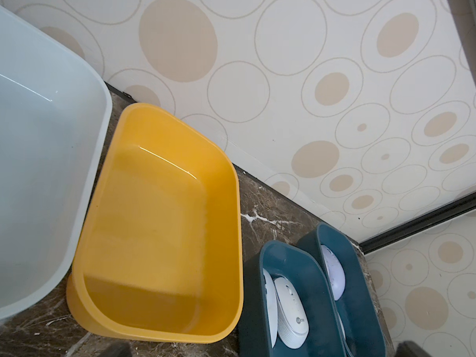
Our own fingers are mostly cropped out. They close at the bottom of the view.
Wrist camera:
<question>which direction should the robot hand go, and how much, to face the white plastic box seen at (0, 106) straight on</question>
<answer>left by 25.1cm; up by 5.5cm</answer>
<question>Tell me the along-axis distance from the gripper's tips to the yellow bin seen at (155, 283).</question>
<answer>approximately 15.9cm</answer>
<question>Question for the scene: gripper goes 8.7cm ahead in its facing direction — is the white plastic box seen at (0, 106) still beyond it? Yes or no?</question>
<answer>yes</answer>
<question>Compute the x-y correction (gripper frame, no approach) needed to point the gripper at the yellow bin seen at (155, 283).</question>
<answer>left by 11.4cm; down by 11.1cm</answer>
